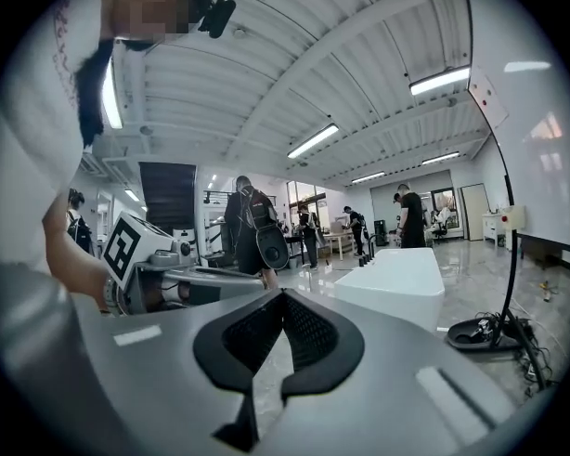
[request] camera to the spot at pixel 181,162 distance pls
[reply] about 2.368m
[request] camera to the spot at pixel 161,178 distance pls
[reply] about 2.588m
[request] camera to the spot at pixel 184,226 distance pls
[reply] about 3.073m
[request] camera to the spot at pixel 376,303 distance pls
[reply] about 0.725m
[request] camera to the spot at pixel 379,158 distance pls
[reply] about 3.363m
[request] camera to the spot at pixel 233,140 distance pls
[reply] about 2.381m
